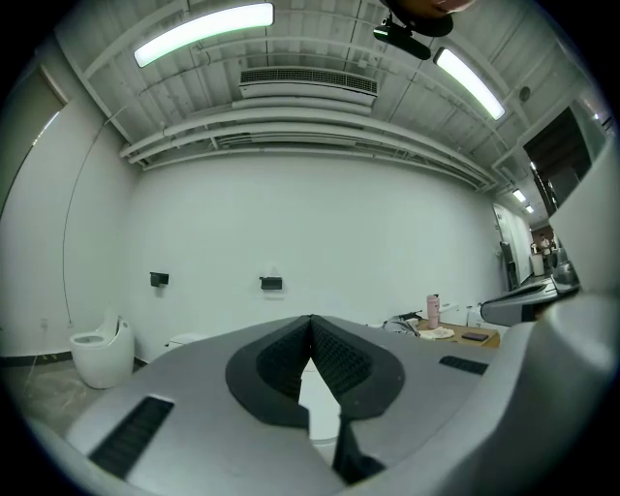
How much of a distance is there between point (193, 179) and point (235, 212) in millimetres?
864

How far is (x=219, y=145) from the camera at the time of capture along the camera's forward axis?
1489 mm

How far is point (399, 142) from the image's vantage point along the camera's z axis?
1.408 m

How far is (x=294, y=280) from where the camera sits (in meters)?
1.222

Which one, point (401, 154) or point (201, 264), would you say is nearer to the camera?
point (201, 264)

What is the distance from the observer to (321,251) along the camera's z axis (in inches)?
51.70

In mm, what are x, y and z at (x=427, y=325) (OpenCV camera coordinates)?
(989, 673, 934)

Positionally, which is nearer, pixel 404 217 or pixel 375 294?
pixel 375 294

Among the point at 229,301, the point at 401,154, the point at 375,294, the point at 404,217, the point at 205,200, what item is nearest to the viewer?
the point at 229,301

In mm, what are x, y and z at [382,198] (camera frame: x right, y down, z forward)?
(850, -556, 1561)

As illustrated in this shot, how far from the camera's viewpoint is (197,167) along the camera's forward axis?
1507 mm

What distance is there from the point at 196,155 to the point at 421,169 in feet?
10.849

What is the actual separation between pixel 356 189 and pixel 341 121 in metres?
0.804

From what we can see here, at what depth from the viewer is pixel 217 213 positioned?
133.5 centimetres

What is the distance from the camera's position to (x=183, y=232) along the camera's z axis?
125.0 centimetres

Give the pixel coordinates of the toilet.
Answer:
[320,408]

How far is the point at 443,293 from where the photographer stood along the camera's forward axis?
1304mm

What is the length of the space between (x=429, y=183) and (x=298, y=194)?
2.028 m
